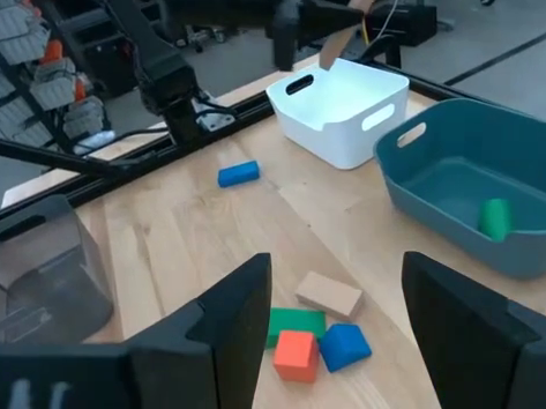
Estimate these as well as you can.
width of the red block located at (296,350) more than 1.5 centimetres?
yes
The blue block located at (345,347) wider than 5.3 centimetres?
no
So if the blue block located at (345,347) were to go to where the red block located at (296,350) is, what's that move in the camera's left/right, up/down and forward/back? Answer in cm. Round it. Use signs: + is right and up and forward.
(-4, +0, +0)
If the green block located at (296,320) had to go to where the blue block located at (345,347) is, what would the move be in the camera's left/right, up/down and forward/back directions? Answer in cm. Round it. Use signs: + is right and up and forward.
(+4, -1, -4)
